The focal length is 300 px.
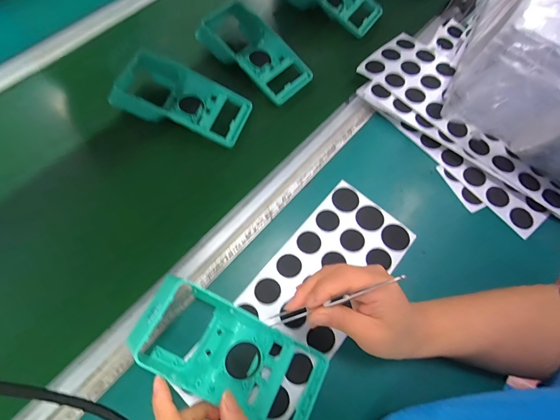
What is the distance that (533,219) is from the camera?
383mm

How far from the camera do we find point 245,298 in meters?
0.34

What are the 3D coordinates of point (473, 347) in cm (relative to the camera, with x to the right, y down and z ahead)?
(17.1, 12.1, 26.8)

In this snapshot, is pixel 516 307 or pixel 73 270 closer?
pixel 516 307

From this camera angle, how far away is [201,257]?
358 mm

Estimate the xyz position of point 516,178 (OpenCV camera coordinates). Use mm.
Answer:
(301, -40, 386)

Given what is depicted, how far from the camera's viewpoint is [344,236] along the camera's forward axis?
369 mm

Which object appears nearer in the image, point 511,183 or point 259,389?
point 259,389

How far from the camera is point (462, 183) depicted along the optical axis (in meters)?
0.40

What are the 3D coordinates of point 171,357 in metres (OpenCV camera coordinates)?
(-0.109, 0.149, 0.305)

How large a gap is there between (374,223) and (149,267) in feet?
1.12

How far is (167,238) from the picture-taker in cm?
47.5

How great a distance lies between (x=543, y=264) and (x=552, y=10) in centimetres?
31.5

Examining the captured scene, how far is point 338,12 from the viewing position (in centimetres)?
51.0

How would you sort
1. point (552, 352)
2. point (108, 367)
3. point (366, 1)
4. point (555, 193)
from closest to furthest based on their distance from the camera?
point (552, 352) < point (108, 367) < point (555, 193) < point (366, 1)

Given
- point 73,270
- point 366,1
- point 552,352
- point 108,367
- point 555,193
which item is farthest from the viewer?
point 366,1

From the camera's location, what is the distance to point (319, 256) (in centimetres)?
35.9

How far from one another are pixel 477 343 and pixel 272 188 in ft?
0.88

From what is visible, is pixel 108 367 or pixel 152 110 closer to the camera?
pixel 108 367

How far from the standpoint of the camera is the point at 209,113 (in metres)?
0.43

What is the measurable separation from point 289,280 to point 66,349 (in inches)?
13.79

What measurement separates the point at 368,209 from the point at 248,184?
18.6cm

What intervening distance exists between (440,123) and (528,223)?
0.17 metres
